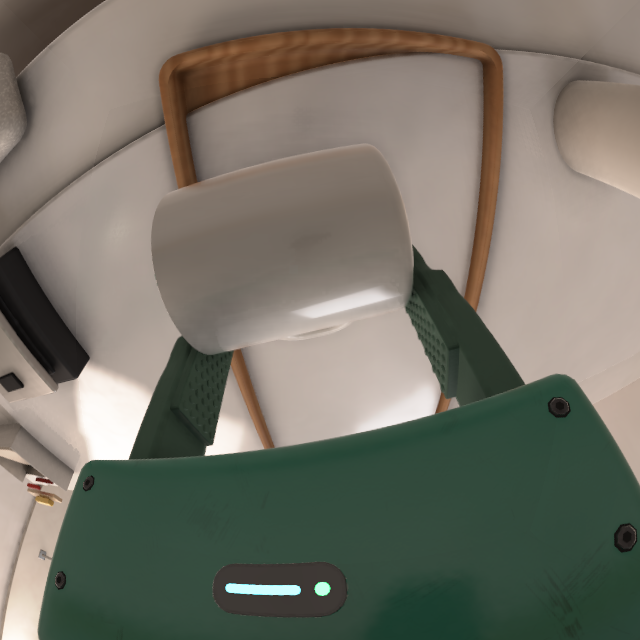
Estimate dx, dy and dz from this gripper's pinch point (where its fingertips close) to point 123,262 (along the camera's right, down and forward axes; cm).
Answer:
(-12.4, -1.9, 3.0)

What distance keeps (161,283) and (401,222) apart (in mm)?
70

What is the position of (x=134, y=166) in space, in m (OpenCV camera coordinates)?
(-0.106, -0.087, 0.140)

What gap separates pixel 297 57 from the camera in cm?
11.7

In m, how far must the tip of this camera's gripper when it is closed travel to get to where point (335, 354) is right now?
0.096

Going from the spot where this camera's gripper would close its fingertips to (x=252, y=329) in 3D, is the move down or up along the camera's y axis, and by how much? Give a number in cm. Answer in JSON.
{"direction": "down", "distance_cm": 2.1}

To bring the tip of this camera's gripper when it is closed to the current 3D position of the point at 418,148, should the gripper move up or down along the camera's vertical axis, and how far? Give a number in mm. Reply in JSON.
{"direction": "up", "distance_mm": 75}

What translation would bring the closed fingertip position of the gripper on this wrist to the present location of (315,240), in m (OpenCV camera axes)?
(0.004, -0.002, -0.065)

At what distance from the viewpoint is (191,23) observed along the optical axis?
0.332ft

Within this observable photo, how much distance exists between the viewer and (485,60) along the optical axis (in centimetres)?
10.9

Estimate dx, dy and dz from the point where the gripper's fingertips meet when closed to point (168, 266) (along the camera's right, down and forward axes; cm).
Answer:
(-3.8, 0.3, -6.3)

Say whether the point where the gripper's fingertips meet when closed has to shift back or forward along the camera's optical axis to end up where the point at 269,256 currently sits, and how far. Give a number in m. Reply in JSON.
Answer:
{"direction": "back", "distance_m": 0.064}

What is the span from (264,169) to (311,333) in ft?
0.304

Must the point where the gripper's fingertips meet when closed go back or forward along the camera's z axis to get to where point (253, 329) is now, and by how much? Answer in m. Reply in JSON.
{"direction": "back", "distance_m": 0.050}

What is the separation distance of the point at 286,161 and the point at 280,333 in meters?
0.055

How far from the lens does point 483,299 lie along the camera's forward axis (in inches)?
8.09

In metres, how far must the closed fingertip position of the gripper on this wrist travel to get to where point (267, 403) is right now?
0.151

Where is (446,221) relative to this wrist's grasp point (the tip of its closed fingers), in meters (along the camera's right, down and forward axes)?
(0.082, -0.041, 0.026)

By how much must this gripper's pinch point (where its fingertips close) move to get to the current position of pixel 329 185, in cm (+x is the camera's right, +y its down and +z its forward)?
(0.8, -1.8, -6.6)

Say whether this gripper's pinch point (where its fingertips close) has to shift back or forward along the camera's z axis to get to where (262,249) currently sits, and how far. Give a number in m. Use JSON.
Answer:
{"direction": "back", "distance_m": 0.065}
